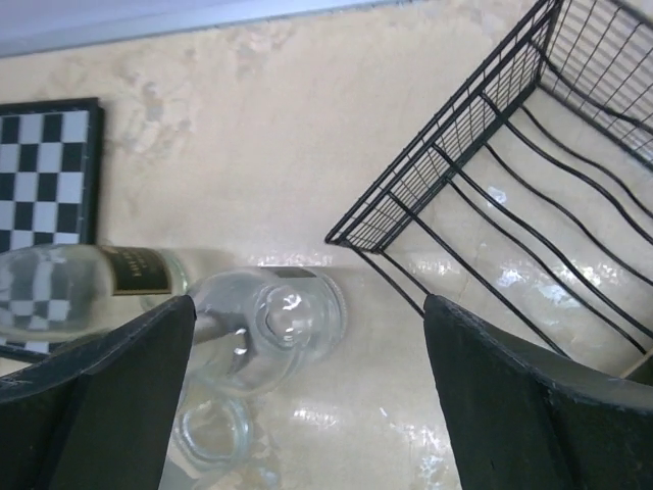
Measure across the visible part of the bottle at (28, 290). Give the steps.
True span ≈ 6.9 cm
Opposite edges: (28, 247), (28, 339)
Span in the image = 339 − 247 = 92 px
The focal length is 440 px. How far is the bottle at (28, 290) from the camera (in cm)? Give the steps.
Depth = focal length × true span ÷ span in the image = 440 × 6.9 ÷ 92 = 33.0 cm
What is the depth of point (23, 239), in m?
0.53
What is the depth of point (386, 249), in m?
0.41
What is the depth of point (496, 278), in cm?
37.5
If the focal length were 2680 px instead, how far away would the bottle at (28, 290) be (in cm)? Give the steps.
Depth = focal length × true span ÷ span in the image = 2680 × 6.9 ÷ 92 = 201.0 cm
